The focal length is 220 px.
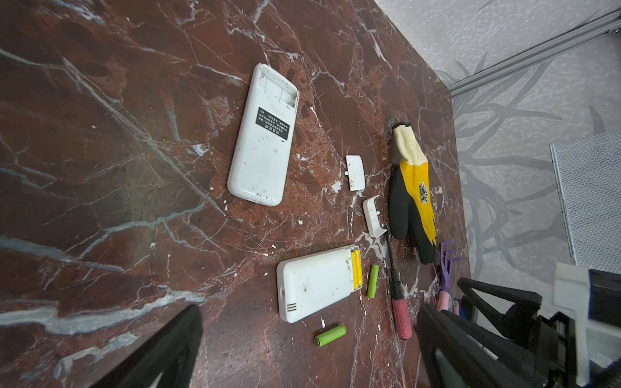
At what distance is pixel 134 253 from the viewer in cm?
15.2

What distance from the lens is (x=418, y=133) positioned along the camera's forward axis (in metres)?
0.501

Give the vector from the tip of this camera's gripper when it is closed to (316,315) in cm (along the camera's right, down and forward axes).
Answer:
(0.9, 8.0, 15.6)

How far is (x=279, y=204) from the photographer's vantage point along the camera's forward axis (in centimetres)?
23.5

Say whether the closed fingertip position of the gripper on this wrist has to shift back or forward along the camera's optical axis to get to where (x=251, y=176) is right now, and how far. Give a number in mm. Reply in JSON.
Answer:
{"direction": "forward", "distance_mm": 104}

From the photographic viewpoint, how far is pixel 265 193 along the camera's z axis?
0.674ft

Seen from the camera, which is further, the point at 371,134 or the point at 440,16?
the point at 440,16

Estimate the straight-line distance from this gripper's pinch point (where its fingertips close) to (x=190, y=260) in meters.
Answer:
0.123

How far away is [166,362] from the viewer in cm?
7.4

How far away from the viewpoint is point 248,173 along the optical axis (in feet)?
0.645

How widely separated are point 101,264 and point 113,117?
0.094 m

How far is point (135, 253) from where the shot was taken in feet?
0.499

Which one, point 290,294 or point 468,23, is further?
point 468,23

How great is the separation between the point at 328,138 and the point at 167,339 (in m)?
0.263

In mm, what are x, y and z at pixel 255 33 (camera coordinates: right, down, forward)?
(-60, -166, 241)

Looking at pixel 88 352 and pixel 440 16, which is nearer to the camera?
pixel 88 352

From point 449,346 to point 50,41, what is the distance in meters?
0.260

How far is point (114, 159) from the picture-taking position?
151 millimetres

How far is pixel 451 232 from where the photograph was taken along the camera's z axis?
22.02 inches

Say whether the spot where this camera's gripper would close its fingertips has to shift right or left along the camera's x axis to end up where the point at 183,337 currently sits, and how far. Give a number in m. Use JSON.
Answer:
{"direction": "left", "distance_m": 0.047}

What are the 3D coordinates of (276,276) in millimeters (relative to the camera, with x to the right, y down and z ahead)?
(-34, 80, 223)

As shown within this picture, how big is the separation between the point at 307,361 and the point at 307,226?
0.135 meters

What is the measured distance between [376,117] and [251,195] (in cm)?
28.6

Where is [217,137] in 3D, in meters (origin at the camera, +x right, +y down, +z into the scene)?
(-0.084, -0.047, 0.199)

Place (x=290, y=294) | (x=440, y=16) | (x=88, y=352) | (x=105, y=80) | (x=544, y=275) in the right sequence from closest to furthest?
(x=88, y=352) < (x=105, y=80) < (x=290, y=294) < (x=440, y=16) < (x=544, y=275)

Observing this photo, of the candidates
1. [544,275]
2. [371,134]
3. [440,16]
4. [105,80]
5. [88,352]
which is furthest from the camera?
[544,275]
